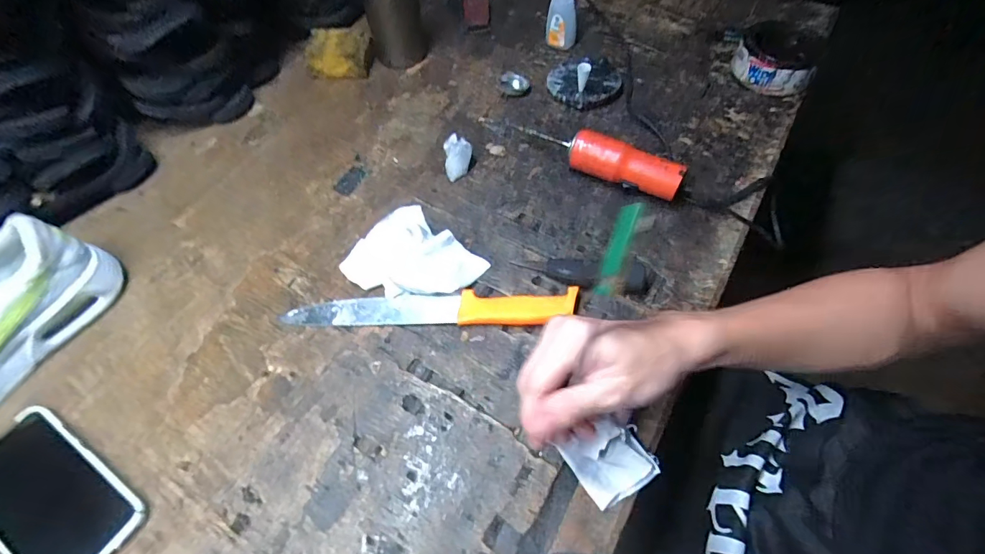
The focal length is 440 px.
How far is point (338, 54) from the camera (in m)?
0.610
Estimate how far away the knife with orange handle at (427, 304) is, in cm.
43.1
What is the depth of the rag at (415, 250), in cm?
45.8
